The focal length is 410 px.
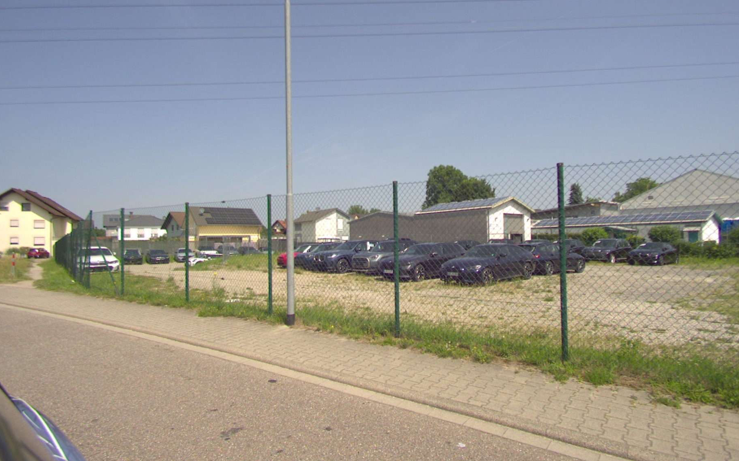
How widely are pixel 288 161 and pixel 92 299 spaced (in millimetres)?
7015

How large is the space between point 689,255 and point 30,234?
8676cm

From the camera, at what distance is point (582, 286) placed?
46.7ft

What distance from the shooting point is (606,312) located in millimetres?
9382

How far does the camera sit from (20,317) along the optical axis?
26.5 ft

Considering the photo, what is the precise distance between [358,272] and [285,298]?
652 centimetres

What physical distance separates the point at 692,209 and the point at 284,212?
69992 millimetres

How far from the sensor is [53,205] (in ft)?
219

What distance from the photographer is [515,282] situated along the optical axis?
14506 mm

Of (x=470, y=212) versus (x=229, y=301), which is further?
(x=470, y=212)

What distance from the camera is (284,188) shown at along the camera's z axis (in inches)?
250

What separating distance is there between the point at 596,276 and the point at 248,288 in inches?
592

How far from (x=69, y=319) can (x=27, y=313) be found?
1695mm

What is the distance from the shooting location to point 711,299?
35.6ft

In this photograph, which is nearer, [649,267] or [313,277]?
[313,277]

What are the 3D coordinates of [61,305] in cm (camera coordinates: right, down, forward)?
(-691, 164, 913)

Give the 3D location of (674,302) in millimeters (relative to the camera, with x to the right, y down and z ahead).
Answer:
(8003, 1842, 10650)

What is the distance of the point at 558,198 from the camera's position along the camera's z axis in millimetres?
4197

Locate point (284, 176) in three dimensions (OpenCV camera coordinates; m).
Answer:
(-1.32, -0.82, 6.29)

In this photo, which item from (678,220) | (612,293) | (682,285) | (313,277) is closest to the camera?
(612,293)

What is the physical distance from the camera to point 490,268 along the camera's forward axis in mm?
14604

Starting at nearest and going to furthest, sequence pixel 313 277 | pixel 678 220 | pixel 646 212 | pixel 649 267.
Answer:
pixel 313 277 → pixel 649 267 → pixel 678 220 → pixel 646 212

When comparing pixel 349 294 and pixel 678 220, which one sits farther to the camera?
pixel 678 220
